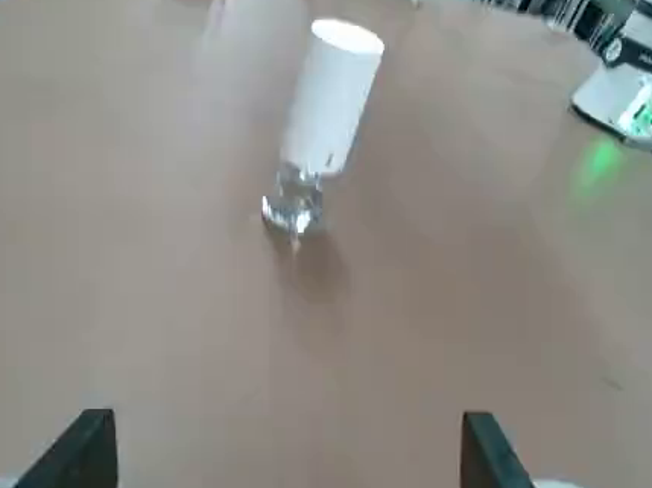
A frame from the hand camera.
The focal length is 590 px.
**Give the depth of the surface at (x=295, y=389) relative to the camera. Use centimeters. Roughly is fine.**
Roughly 41 cm.

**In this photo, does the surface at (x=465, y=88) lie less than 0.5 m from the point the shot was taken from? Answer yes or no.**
No.

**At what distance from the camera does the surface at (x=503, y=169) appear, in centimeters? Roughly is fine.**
I'd say 78 cm.

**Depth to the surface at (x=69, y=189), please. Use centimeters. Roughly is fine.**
It's 51 cm away.

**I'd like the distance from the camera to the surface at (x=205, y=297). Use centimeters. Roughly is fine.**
The surface at (x=205, y=297) sits about 45 cm away.

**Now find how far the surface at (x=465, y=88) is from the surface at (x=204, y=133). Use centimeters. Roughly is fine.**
53 cm

